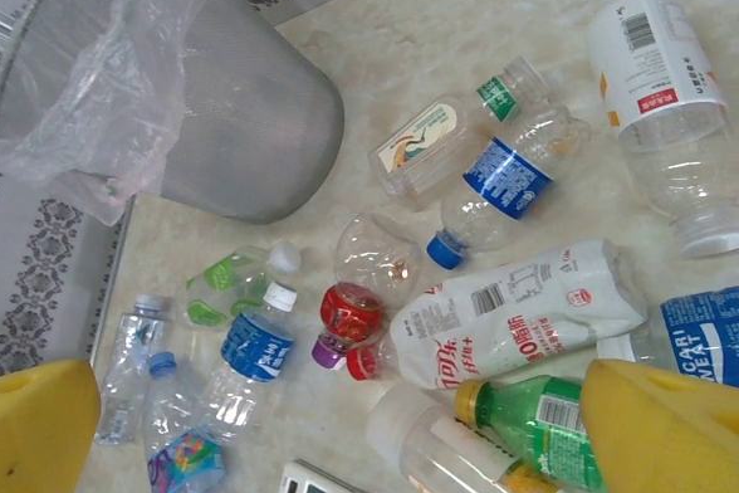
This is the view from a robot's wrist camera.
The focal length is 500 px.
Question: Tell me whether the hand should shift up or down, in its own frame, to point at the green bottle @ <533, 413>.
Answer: down

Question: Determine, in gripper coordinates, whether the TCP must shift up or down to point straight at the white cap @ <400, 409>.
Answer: down

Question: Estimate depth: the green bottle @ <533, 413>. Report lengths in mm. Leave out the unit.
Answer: 307

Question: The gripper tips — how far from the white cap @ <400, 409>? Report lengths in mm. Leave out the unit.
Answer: 309

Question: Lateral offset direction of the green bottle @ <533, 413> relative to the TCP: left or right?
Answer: right

